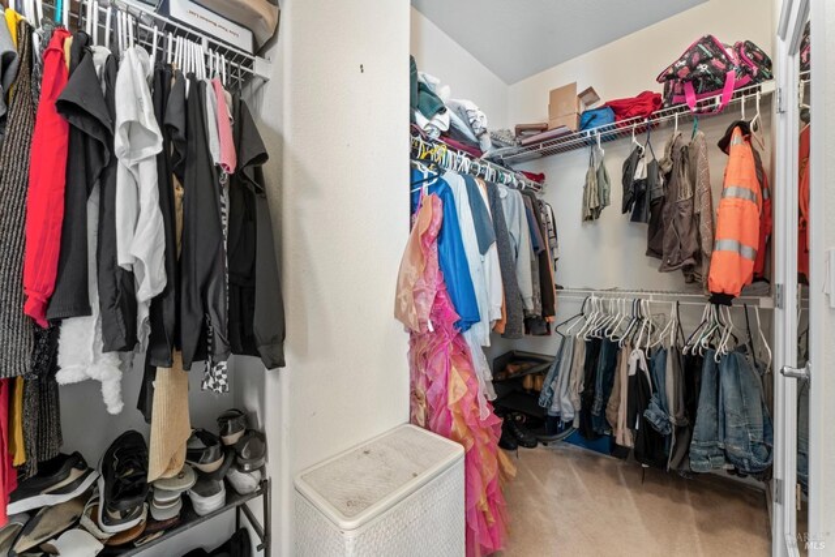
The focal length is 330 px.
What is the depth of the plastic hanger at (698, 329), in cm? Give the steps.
Edges: (709, 302), (686, 353)
Actual size across the line of sight: about 31.7 cm
Apparent size = sqrt((709 - 686)^2 + (353 - 302)^2) = 56 px
Distance = focal length * actual size / apparent size = 330 * 31.7 / 56 = 186.8 cm
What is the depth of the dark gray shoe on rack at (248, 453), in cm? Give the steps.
Edges: (250, 429), (250, 471)
Actual size across the line of sight: about 13.7 cm
Apparent size = 471 - 429 = 42 px
Distance = focal length * actual size / apparent size = 330 * 13.7 / 42 = 107.6 cm
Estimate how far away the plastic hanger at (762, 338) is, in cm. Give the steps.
Edges: (756, 305), (770, 369)
Actual size across the line of sight: about 34.0 cm
Apparent size = sqrt((770 - 756)^2 + (369 - 305)^2) = 66 px
Distance = focal length * actual size / apparent size = 330 * 34.0 / 66 = 170.0 cm
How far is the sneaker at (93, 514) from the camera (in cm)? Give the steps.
Edges: (89, 497), (106, 542)
Actual size across the line of sight: about 11.8 cm
Apparent size = sqrt((106 - 89)^2 + (542 - 497)^2) = 48 px
Distance = focal length * actual size / apparent size = 330 * 11.8 / 48 = 81.1 cm
